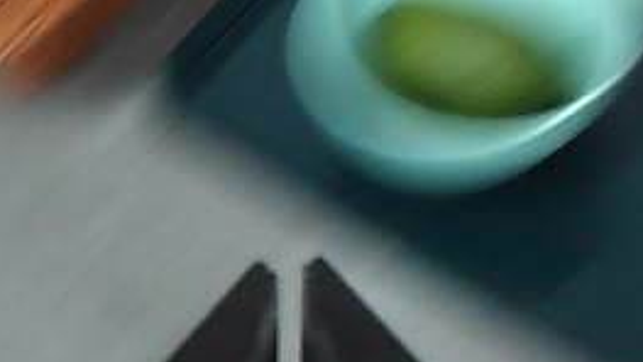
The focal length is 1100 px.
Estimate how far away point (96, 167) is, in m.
0.458
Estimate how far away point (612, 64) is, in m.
0.385
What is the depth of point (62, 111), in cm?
48.0
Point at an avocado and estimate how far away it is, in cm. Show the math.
Pixel: (465, 59)
Edge pixels: (450, 115), (483, 15)
Span in pixels = √((483 - 450)² + (115 - 15)²) = 105 px
Actual span ≈ 3.9 cm
Distance from the camera = focal length × actual span / span in pixels = 1100 × 3.9 / 105 = 40.9 cm
